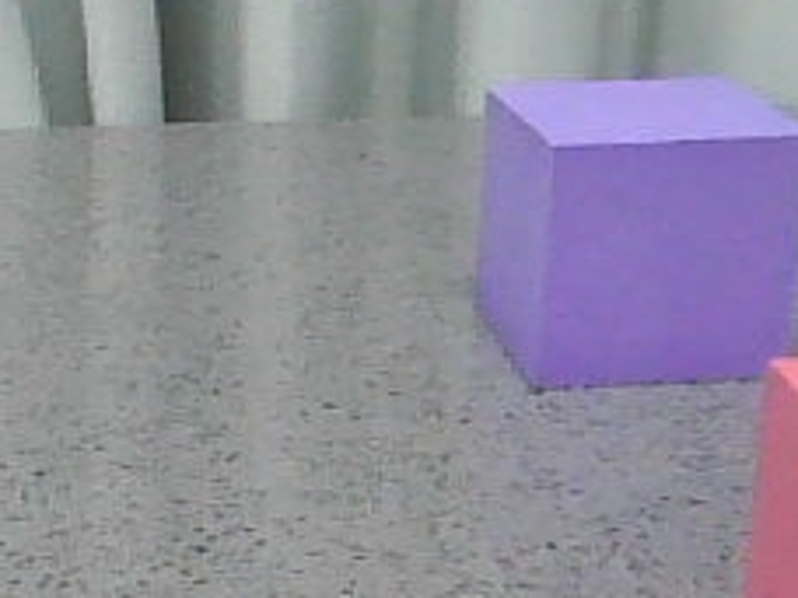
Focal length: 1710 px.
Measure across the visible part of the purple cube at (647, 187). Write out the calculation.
True span ~ 7.5 cm
Edge pixels: (647, 82), (647, 379)
Apparent span = 379 - 82 = 297 px
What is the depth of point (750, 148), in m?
0.383
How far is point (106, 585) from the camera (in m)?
0.320
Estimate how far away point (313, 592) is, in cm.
31.6
